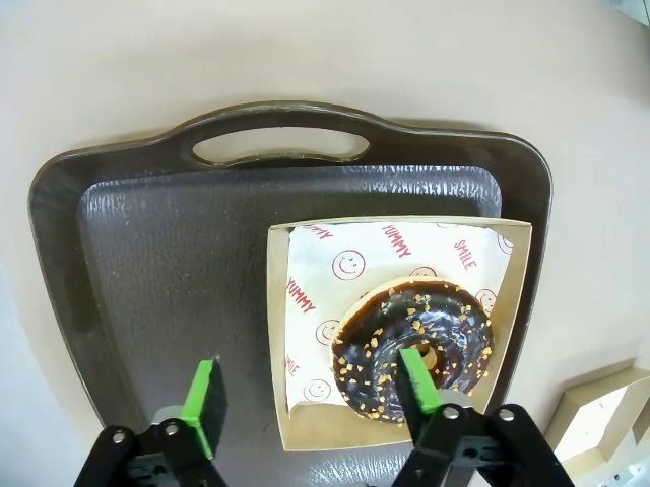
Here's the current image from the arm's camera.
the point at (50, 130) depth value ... 169 millimetres.
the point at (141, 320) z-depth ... 211 millimetres.
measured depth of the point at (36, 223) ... 159 millimetres.
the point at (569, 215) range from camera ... 209 millimetres.
